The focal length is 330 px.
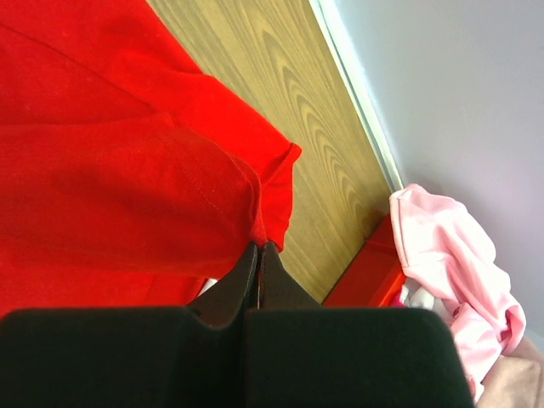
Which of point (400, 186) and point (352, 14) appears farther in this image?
point (400, 186)

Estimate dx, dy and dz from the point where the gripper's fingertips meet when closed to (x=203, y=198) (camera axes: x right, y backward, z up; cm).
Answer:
(-3.6, -5.1, 2.4)

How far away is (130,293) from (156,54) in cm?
17.3

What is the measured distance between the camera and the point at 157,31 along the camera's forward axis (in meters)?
0.23

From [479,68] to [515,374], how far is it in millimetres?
270

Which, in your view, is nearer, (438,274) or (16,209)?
(16,209)

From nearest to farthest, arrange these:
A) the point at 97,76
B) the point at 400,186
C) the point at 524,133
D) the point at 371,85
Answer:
the point at 97,76, the point at 524,133, the point at 371,85, the point at 400,186

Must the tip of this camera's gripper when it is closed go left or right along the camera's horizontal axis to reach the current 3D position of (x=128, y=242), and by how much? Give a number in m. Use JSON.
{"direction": "left", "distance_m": 0.090}

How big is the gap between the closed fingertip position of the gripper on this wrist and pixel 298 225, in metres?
0.20

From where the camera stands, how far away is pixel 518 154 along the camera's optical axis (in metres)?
0.32

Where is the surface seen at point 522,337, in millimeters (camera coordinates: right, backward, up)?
(255, -339, -135)

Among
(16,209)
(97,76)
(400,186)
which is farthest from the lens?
(400,186)

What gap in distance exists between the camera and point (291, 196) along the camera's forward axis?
1.057 feet

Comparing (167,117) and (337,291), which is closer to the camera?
(167,117)

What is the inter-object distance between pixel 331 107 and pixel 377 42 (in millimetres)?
77

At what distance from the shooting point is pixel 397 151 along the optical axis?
0.42 metres

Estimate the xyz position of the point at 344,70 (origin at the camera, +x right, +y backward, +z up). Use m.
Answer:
(0.076, -0.357, 0.146)

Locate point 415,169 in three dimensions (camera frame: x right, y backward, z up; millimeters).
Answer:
(180, -425, 46)

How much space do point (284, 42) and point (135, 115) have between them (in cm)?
15.7

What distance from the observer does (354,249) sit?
41.0 cm

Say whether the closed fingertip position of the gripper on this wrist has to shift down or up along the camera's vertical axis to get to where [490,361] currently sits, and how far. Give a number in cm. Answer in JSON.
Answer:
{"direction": "down", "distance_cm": 11.7}

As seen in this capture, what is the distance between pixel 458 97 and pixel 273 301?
0.32 meters

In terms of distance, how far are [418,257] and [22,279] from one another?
32.6cm

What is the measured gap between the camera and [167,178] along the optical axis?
0.21 meters

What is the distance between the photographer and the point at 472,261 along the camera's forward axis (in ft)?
1.05

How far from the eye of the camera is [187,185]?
0.20 metres

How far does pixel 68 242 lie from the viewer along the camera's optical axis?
208 millimetres
